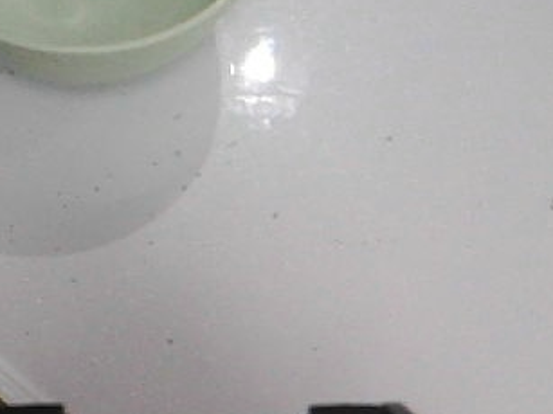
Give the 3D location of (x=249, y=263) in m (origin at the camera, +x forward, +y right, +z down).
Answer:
(0.320, -0.010, 0.020)

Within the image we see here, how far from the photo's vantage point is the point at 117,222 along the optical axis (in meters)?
0.317

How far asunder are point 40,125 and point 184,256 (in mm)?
75

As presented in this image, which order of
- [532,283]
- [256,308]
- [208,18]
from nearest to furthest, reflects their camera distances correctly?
[208,18], [256,308], [532,283]

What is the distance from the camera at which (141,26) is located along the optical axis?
34.4 cm

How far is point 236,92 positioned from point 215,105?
10 mm

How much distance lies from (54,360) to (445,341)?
0.137 m

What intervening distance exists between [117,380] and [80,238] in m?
0.053

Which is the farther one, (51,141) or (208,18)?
(51,141)

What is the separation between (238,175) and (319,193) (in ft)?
0.102

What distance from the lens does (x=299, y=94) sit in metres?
0.352

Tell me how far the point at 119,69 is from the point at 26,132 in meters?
0.056

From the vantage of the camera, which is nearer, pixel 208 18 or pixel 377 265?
pixel 208 18

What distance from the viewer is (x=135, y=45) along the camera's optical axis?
27.5 cm

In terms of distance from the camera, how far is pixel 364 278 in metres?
0.326

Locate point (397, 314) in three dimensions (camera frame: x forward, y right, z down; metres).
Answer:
(0.323, 0.043, 0.038)

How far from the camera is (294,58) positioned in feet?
1.176

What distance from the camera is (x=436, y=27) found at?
37.7 cm

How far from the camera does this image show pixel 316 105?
13.85 inches

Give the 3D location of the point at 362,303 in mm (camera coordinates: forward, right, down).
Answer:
(322, 31, 34)

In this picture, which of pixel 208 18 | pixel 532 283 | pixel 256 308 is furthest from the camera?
pixel 532 283

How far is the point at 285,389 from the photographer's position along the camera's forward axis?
30.4 centimetres

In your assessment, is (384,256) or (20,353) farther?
(384,256)
